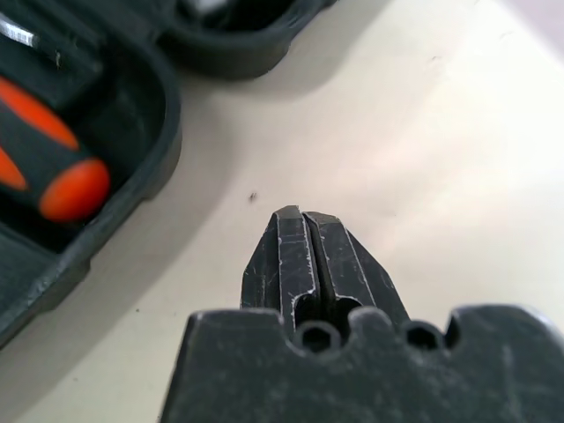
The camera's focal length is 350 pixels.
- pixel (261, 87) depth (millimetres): 149
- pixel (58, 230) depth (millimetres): 118
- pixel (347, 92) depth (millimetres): 155
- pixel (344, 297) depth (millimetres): 62
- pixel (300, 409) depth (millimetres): 41
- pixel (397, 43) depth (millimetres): 165
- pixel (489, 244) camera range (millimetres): 146
